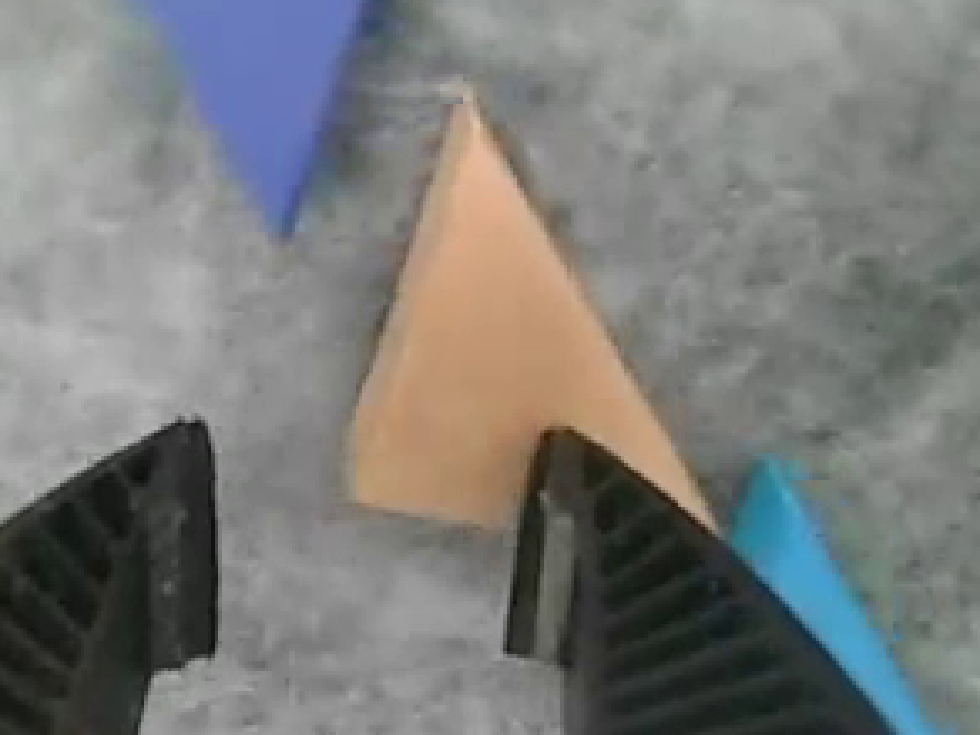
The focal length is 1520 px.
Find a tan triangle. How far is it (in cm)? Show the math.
Position in the image: (498, 354)
Edge pixels: (349, 446), (591, 308)
Span in the image = sqrt((591 - 349)^2 + (446 - 308)^2) = 279 px
Real span ≈ 2.3 cm
Depth = focal length * real span / span in the image = 1520 * 2.3 / 279 = 12.5 cm
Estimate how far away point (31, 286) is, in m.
0.123
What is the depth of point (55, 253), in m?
0.122
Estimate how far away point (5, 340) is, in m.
0.125
